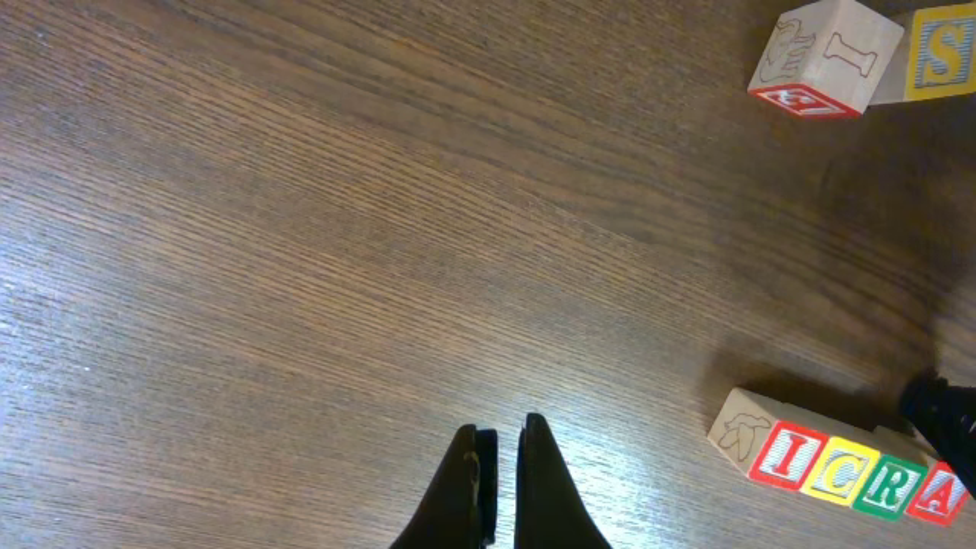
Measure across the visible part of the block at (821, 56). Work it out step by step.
Actual size ≈ 4.1 cm
Edges: (773, 33), (878, 83)
Size in pixels = √((878 − 773)² + (83 − 33)²) = 116 px
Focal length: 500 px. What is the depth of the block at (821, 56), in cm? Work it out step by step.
Depth = focal length × actual size / size in pixels = 500 × 4.1 / 116 = 17.7 cm
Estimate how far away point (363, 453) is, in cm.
21.2
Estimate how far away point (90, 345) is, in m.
0.182
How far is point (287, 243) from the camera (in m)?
0.185
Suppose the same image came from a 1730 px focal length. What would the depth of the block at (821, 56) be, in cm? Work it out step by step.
Depth = focal length × actual size / size in pixels = 1730 × 4.1 / 116 = 61.1 cm
